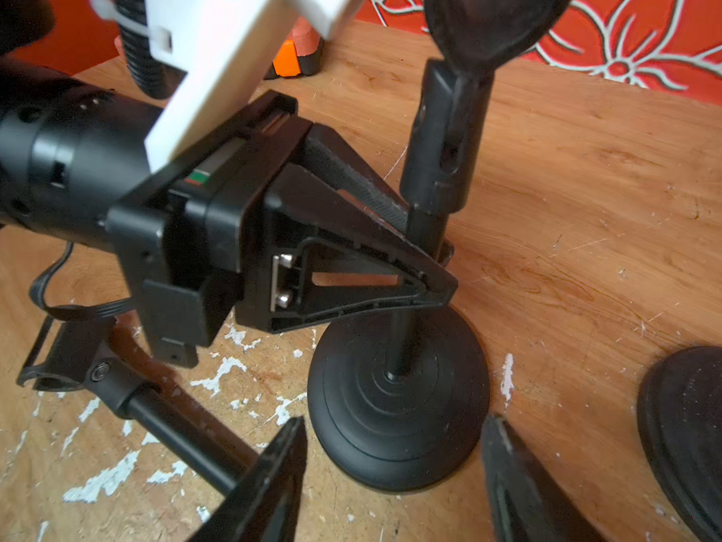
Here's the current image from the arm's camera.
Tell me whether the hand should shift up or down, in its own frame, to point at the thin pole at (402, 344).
Go down.

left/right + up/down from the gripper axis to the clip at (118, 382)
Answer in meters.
Move the gripper 0.171 meters to the left and 0.063 meters down.

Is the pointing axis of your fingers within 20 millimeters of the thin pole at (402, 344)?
no

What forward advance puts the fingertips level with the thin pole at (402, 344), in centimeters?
That'd be 7.1 centimeters.

